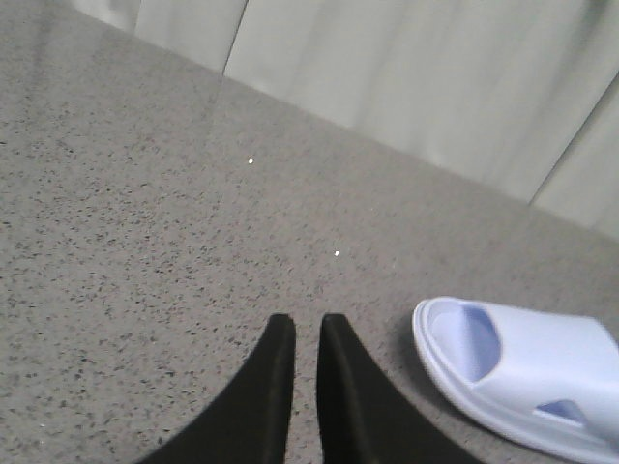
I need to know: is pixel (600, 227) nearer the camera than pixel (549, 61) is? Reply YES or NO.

NO

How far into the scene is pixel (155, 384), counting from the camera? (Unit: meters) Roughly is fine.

0.23 m, roughly.

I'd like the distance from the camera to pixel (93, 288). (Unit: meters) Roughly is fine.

Close to 0.27 m.

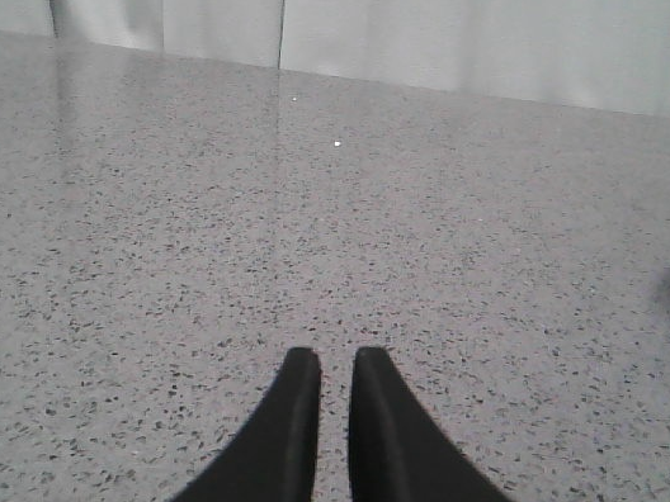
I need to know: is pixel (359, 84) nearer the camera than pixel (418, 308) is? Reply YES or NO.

NO

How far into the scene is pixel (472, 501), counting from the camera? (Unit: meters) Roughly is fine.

0.07 m, roughly.

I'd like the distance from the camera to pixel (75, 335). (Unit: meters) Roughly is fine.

Close to 0.24 m.

